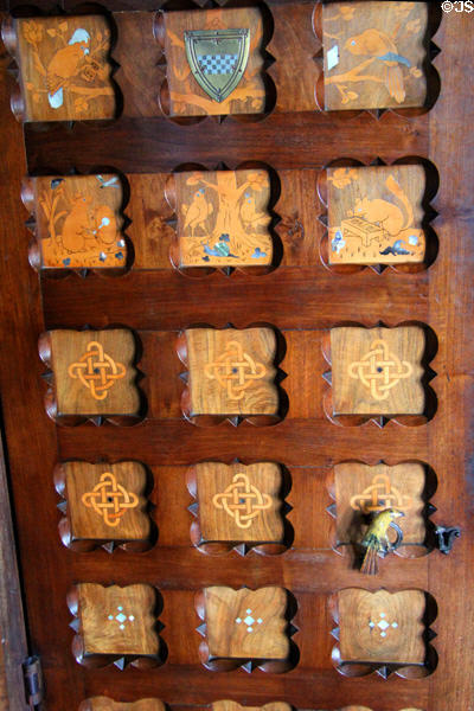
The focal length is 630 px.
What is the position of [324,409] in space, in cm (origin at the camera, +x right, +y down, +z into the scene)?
(14, 9, 102)

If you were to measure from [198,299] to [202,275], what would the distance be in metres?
0.04

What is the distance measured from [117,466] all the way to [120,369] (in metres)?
0.17

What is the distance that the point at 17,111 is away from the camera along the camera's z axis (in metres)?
0.97

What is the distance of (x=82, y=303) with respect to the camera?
1029 millimetres

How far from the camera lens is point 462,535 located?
104cm

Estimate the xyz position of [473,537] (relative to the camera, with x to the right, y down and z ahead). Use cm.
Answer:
(39, 30, 104)

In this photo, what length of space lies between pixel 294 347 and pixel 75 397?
380 mm

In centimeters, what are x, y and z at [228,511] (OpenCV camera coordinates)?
(-2, 27, 107)

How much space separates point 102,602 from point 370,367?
637 millimetres

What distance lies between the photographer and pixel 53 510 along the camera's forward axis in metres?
1.11

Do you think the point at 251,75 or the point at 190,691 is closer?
the point at 251,75

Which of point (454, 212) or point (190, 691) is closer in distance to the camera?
point (454, 212)

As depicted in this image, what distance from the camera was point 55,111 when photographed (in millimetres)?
976

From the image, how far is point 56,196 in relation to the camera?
999 millimetres

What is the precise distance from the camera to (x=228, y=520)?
1072mm

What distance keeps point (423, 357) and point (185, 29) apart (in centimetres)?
62

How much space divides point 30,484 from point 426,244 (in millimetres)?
776

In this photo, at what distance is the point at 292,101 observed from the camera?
933mm

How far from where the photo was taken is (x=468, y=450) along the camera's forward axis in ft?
3.32
